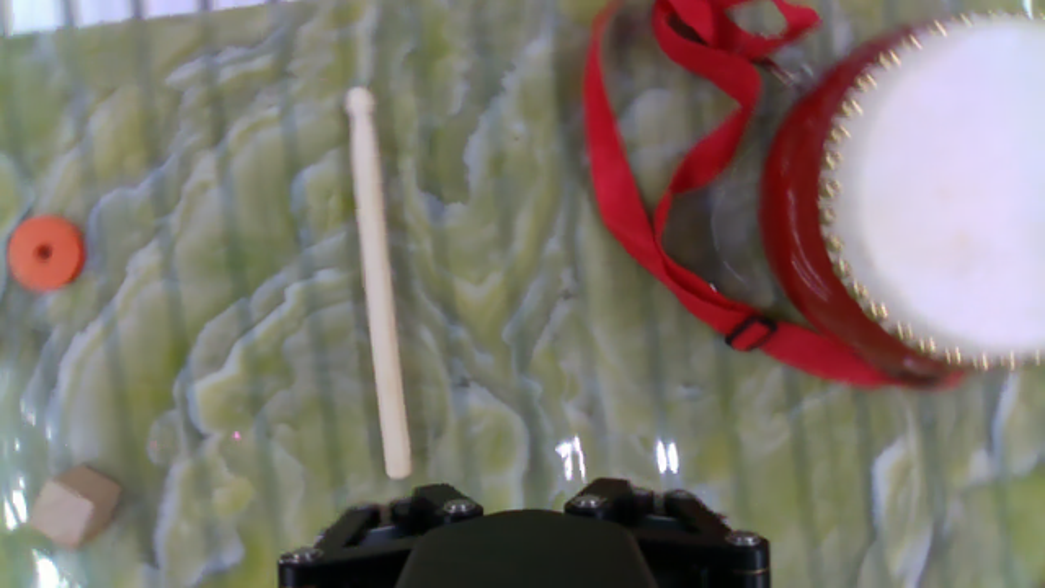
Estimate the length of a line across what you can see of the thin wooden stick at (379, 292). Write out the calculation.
Physical size: about 22.9 cm
Edge pixels: (357, 88), (399, 478)
Apparent size = sqrt((399 - 357)^2 + (478 - 88)^2) = 392 px
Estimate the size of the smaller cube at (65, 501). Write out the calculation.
Physical size: about 4.1 cm
Edge pixels: (42, 488), (106, 524)
Apparent size = sqrt((106 - 42)^2 + (524 - 488)^2) = 73 px
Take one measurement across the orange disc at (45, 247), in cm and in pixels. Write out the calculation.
Physical size: about 4.4 cm
Edge pixels: (40, 216), (52, 290)
Apparent size = sqrt((52 - 40)^2 + (290 - 216)^2) = 75 px
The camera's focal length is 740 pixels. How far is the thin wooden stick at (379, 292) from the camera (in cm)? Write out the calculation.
Distance = focal length * physical size / apparent size = 740 * 22.9 / 392 = 43.2 cm
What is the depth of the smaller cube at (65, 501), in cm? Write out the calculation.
Distance = focal length * physical size / apparent size = 740 * 4.1 / 73 = 41.6 cm
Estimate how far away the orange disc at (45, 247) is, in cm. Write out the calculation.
Distance = focal length * physical size / apparent size = 740 * 4.4 / 75 = 43.4 cm
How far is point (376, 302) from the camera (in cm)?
43.1
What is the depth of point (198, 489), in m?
0.45
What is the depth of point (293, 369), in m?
0.44
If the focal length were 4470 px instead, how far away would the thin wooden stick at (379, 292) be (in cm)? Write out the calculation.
Distance = focal length * physical size / apparent size = 4470 * 22.9 / 392 = 261.1 cm
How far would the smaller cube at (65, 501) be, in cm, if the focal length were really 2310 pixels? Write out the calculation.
Distance = focal length * physical size / apparent size = 2310 * 4.1 / 73 = 129.7 cm
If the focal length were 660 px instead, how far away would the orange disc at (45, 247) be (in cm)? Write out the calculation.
Distance = focal length * physical size / apparent size = 660 * 4.4 / 75 = 38.7 cm
